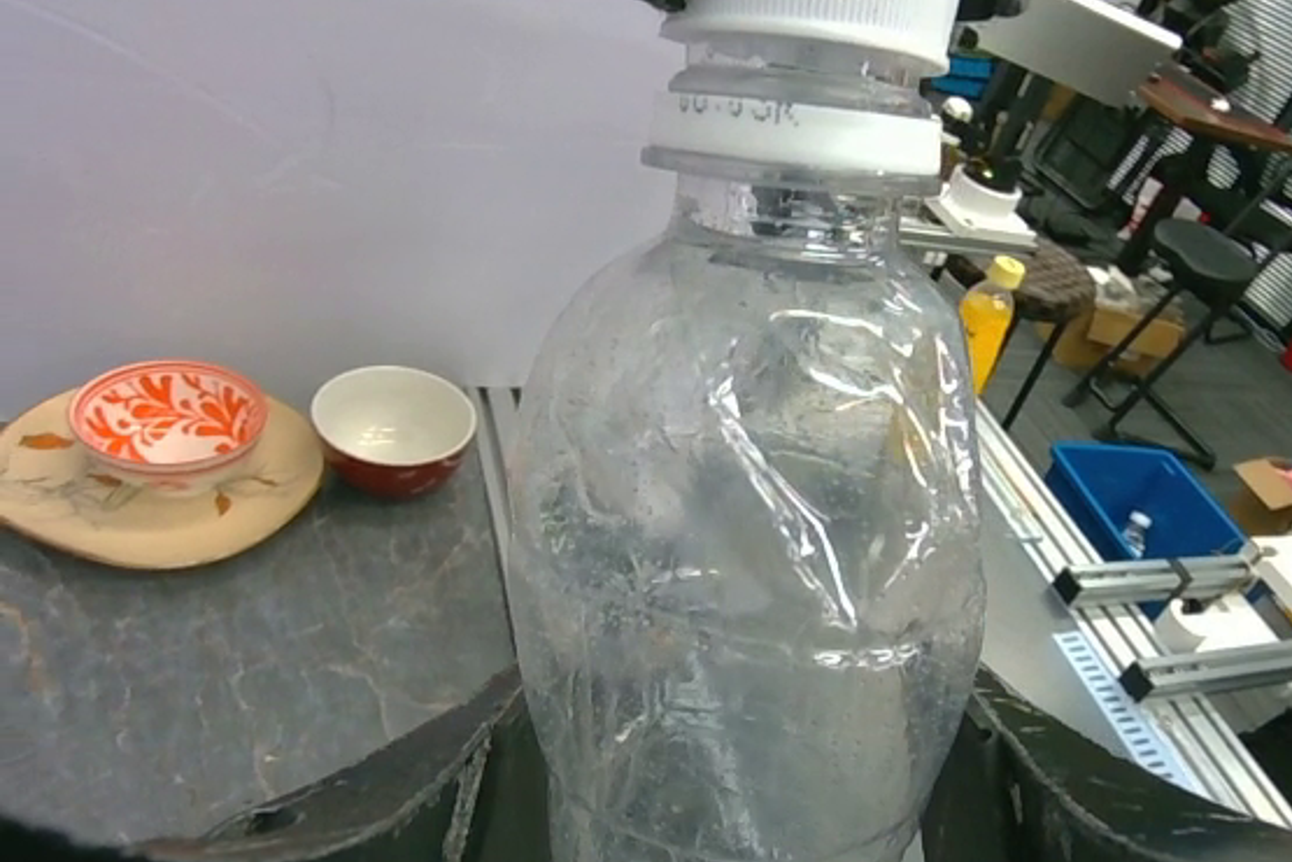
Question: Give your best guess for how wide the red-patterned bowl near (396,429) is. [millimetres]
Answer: 119 mm

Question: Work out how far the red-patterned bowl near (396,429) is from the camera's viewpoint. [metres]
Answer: Roughly 0.717 m.

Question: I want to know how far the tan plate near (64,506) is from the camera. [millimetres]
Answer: Its depth is about 595 mm.

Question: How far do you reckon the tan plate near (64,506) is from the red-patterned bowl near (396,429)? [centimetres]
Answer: About 22.1 cm.

